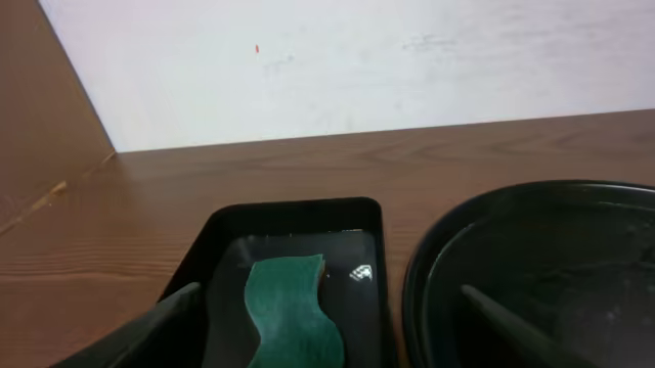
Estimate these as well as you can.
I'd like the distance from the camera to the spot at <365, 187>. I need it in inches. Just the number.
17.8
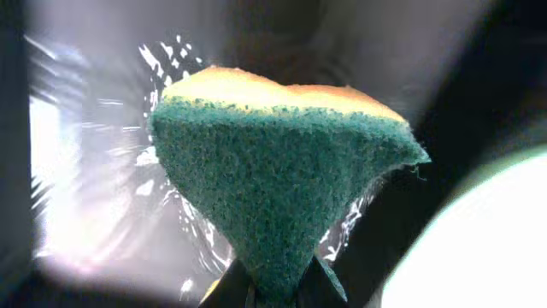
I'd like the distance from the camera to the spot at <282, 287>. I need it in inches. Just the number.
2.7
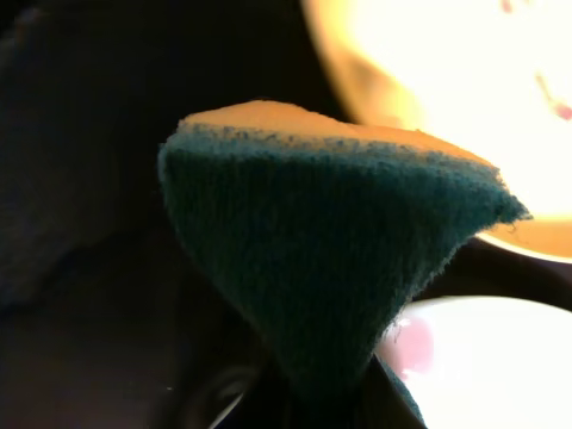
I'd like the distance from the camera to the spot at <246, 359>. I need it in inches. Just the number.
4.7
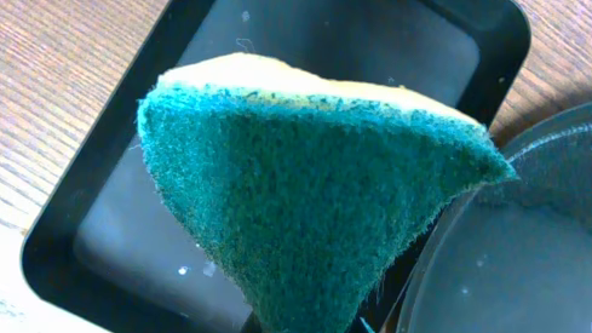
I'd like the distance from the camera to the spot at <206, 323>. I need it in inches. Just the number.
9.6
